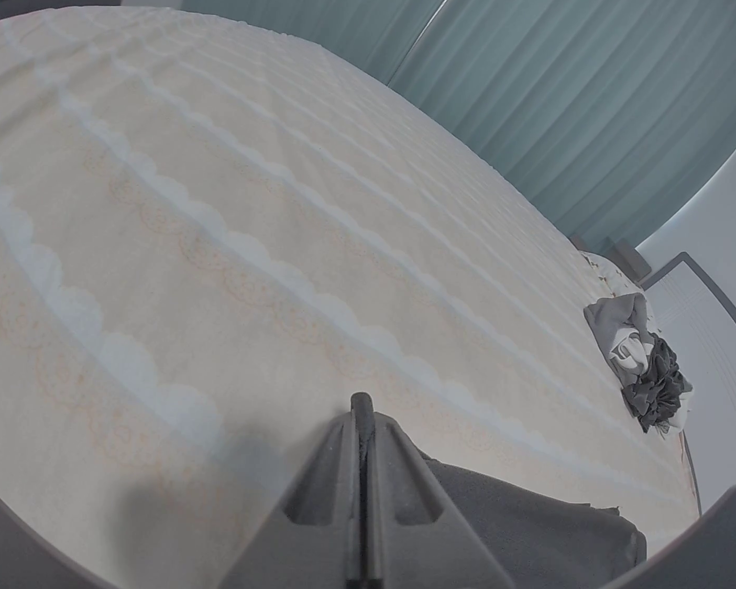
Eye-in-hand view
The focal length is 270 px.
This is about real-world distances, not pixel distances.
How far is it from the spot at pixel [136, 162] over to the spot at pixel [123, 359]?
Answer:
About 4.6 inches.
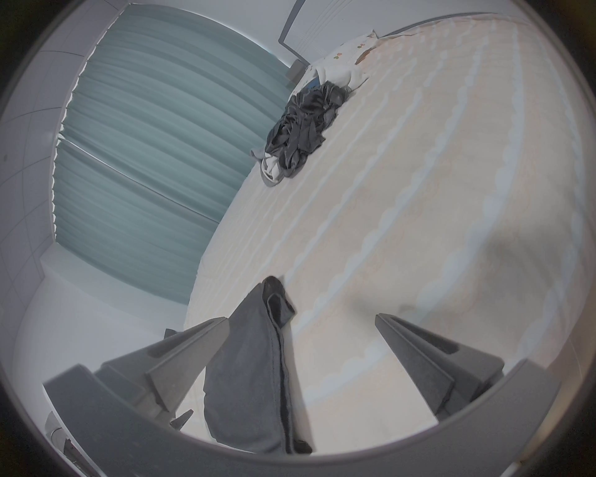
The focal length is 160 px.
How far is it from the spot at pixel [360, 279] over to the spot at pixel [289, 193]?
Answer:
About 10.7 inches.
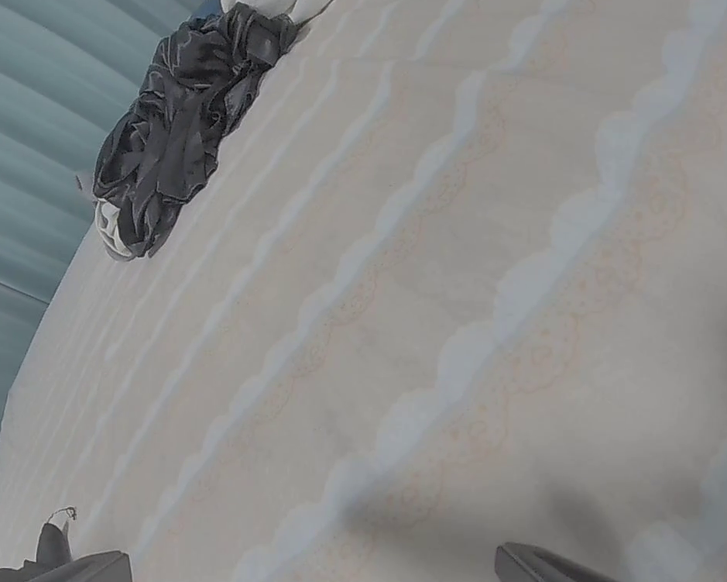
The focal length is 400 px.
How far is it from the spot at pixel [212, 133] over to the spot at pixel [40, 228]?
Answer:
About 57.5 inches.
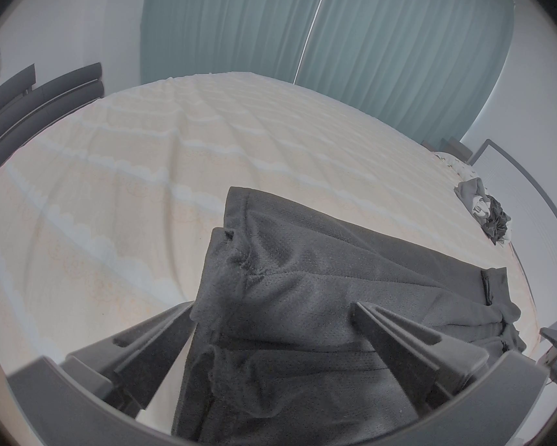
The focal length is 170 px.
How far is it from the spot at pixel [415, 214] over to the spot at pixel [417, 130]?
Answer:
About 65.9 inches.
